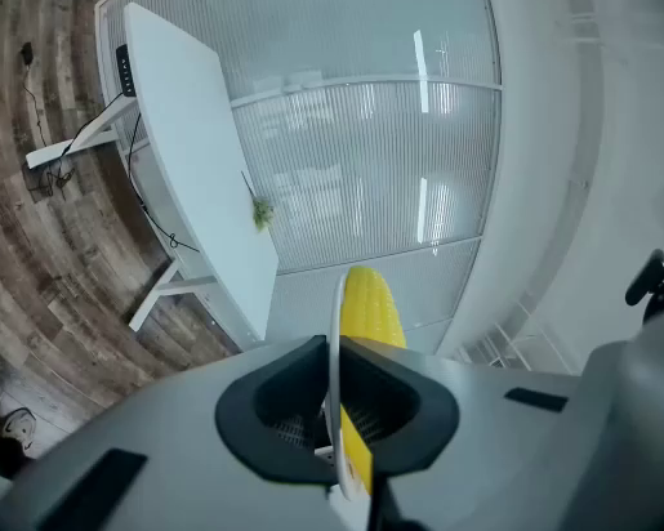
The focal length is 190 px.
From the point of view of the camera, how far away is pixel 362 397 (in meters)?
0.085

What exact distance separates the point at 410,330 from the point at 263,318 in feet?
5.922

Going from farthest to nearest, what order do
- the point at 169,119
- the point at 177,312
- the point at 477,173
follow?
the point at 177,312 > the point at 477,173 > the point at 169,119

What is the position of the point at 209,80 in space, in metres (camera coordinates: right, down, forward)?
(-0.467, -0.684, 0.468)

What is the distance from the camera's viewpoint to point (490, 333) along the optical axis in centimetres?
263.8

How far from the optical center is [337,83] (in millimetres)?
679

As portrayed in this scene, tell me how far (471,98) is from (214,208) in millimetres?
1412

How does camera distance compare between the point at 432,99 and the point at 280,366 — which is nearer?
the point at 280,366

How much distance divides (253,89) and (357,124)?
538mm

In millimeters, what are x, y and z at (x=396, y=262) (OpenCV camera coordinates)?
(482, -20, 1417)

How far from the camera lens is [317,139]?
855 mm

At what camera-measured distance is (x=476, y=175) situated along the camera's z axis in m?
1.040

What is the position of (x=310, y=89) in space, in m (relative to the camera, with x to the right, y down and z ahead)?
(-0.104, -0.817, 0.695)

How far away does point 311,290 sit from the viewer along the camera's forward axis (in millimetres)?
1496

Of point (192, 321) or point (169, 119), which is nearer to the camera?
point (169, 119)

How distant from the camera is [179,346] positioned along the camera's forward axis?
3.858 feet

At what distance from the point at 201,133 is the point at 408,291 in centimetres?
173.8

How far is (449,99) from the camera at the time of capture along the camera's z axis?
0.742 m

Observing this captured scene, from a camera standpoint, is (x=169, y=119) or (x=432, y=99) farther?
(x=432, y=99)

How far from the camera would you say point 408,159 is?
0.955 meters

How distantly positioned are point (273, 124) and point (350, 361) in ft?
3.435

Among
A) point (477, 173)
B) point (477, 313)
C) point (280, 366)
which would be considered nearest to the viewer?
point (280, 366)

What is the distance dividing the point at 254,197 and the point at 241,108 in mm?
452
